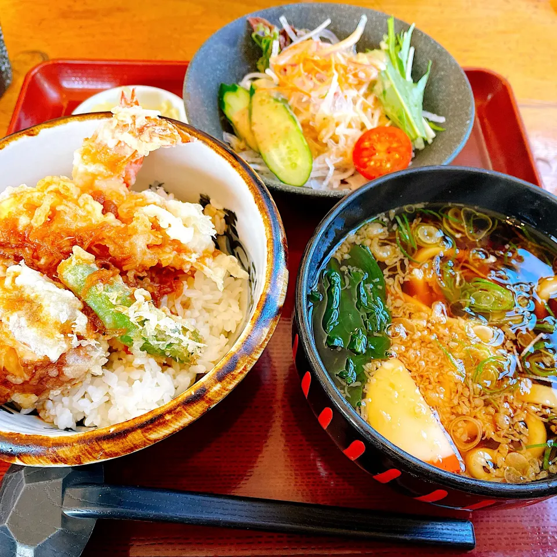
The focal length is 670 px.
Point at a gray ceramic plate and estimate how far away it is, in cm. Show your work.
Location: (243, 58)
Endpoints: (192, 61), (471, 93)
Span in pixels = √((471 - 192)² + (93 - 61)²) = 281 px
Actual span ≈ 17.1 cm
Distance from the camera = focal length × actual span / span in pixels = 670 × 17.1 / 281 = 40.8 cm
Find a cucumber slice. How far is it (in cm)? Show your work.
Location: (279, 138)
Endpoints: (252, 87), (301, 184)
Span in pixels = √((301 - 252)² + (184 - 87)²) = 109 px
Actual span ≈ 6.3 cm
Distance from the camera = focal length × actual span / span in pixels = 670 × 6.3 / 109 = 38.7 cm
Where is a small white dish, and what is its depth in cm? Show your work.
Location: (144, 98)
Endpoints: (79, 105), (183, 102)
Span in pixels = √((183 - 79)² + (105 - 102)²) = 104 px
Actual span ≈ 6.2 cm
Distance from the camera = focal length × actual span / span in pixels = 670 × 6.2 / 104 = 39.9 cm
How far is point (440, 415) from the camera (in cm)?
28.9
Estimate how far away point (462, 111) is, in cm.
39.2
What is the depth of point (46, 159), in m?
0.31
